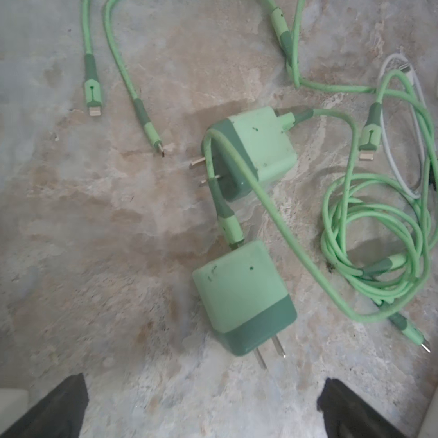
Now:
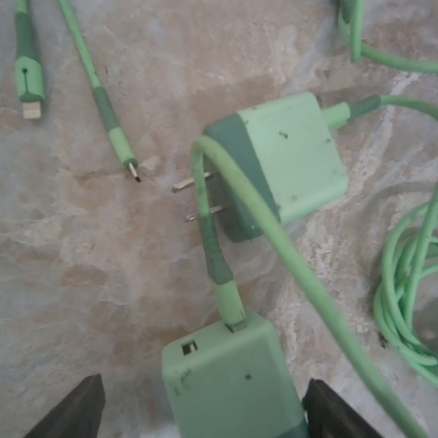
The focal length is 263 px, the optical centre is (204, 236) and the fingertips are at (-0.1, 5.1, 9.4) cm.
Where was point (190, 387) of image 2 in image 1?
[217, 275]
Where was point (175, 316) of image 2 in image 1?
[188, 245]
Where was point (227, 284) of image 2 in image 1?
[230, 218]
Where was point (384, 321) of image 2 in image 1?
[328, 251]
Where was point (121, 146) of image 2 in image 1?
[152, 133]
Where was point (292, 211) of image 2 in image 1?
[264, 173]
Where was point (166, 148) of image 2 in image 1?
[179, 138]
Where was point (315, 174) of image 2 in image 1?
[276, 151]
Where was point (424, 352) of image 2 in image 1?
[354, 268]
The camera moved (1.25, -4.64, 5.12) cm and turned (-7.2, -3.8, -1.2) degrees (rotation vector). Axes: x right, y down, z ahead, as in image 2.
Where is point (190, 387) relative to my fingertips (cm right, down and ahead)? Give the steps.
Match in image 1: (217, 275)
Lens distortion: small
Without the rotation = (217, 275) rotated by (7.2, 3.8, 1.2) degrees = (234, 242)
Shift in y = 242 − 387 = -145 px
Pixels from centre = 242 − 236 = 6 px
Depth = (focal length × move down − pixels from centre × move ahead) ÷ shift = (263 × (-4.64) − 6 × 5.12) ÷ (-145) = (-1220.32 − 30.72) ÷ (-145) = -1251.04 ÷ (-145) = 8.6 cm
Right of the camera ≈ -0.4 cm
Down from the camera ≈ 4.6 cm
From the fingertips = (right, down, depth) − fingertips = (-0.4, 4.6, 8.6) − (-0.1, 5.1, 9.4) = (-0.3, -0.5, -0.8) cm
Between the fingers? yes
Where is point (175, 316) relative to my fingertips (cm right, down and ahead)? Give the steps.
Match in image 1: (188, 245)
Lens distortion: small
Without the rotation = (188, 245) rotated by (7.2, 3.8, 1.2) degrees = (206, 212)
Shift in y = 212 − 316 = -104 px
Pixels from centre = 212 − 236 = -24 px
Depth = (focal length × move down − pixels from centre × move ahead) ÷ shift = (263 × (-4.64) − (-24) × 5.12) ÷ (-104) = (-1220.32 − (-122.88)) ÷ (-104) = -1097.44 ÷ (-104) = 10.6 cm
Right of the camera ≈ -1.2 cm
Down from the camera ≈ 3.0 cm
From the fingertips = (right, down, depth) − fingertips = (-1.2, 3.0, 10.6) − (-0.1, 5.1, 9.4) = (-1.1, -2.1, 1.2) cm
Between the fingers? no
